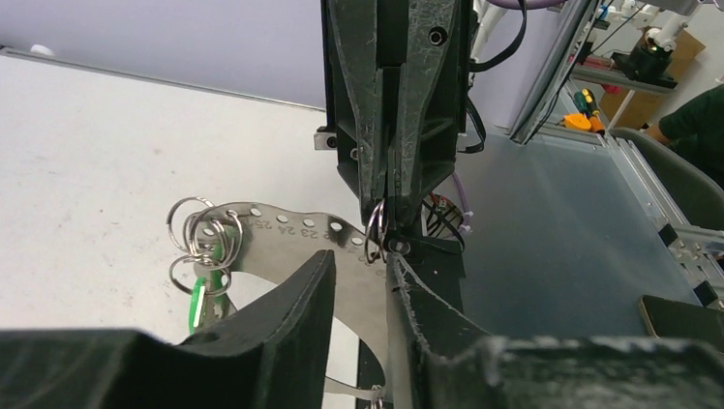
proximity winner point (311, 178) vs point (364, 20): point (364, 20)
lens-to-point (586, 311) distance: 551 millimetres
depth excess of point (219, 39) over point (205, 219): 600 millimetres
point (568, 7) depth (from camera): 683 millimetres
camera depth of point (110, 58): 806 millimetres
